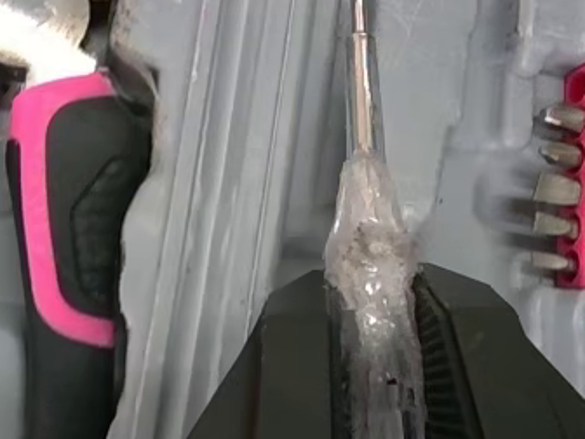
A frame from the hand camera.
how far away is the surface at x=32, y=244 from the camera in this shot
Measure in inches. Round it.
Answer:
4
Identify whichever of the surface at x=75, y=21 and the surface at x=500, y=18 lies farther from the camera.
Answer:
surface at x=500, y=18
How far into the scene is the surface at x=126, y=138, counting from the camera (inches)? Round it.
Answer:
4
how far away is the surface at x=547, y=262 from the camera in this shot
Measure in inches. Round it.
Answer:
5
